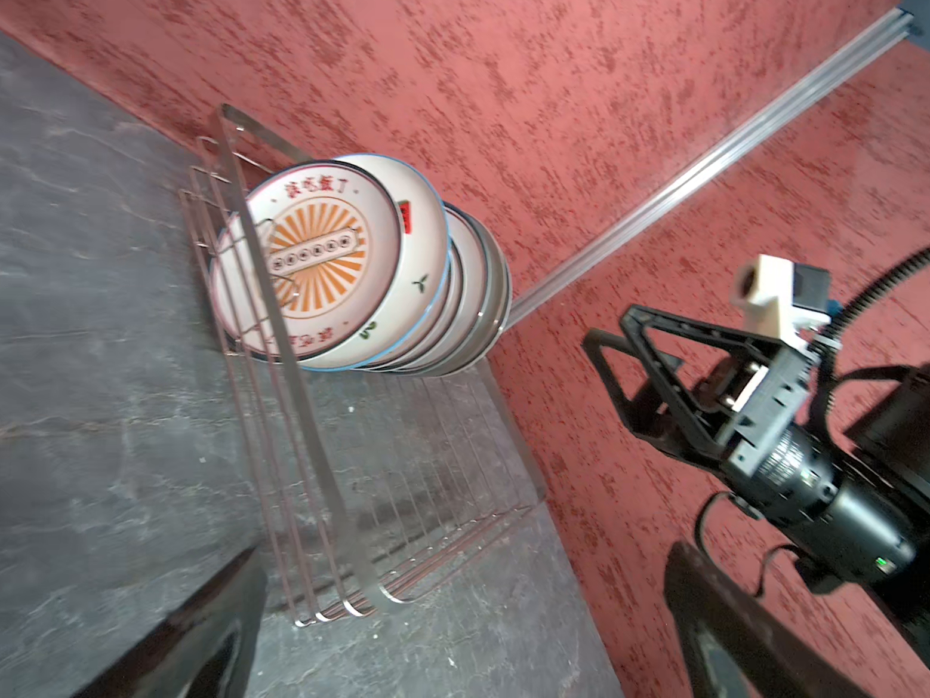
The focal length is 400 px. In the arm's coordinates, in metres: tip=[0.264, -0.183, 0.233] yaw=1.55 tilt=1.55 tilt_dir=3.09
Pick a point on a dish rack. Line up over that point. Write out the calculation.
Dish rack: at (388, 463)
Going straight down, the gripper lands: below the image
Offset right in the image ≈ 0.136 m
Offset up in the image ≈ 0.277 m
Image right, in the arm's axes = (cos(yaw), sin(yaw)) = (cos(1.55), sin(1.55)) = (0.021, 1.000)
Image up, in the arm's axes = (-sin(yaw), cos(yaw)) = (-1.000, 0.021)
Move = offset right × image right + offset up × image up = 0.136 × (0.021, 1.000) + 0.277 × (-1.000, 0.021) = (-0.274, 0.142) m
Target = tip + move = (0.264, -0.183) + (-0.274, 0.142) = (-0.010, -0.041) m
Length of the move = √((-0.274)² + 0.142²) = 0.309 m
Lined up already (within 0.02 m)? 0.309 ≥ 0.02, so no
